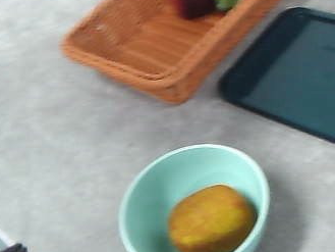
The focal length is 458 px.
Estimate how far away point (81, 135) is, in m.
0.531
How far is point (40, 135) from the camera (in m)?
0.550
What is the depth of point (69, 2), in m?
0.739
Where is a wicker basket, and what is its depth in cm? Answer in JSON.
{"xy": [159, 37], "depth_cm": 59.8}
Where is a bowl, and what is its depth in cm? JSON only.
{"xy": [159, 210], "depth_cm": 40.3}
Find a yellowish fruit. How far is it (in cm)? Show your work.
Location: (210, 222)
Edge pixels: (177, 248), (244, 197)
Span in pixels = sqrt((244 - 177)^2 + (248 - 197)^2) = 84 px
True span: about 6.8 cm
Depth = focal length * true span / span in pixels = 458 * 6.8 / 84 = 37.1 cm
